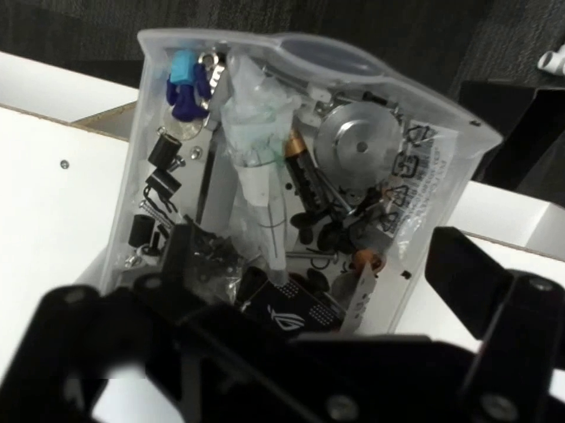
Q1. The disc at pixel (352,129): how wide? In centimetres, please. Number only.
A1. 4.0

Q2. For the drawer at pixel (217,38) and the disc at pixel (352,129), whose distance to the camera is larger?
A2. disc

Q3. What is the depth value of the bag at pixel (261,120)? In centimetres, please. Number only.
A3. 20.9

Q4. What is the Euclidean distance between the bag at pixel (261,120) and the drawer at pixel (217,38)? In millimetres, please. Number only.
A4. 43

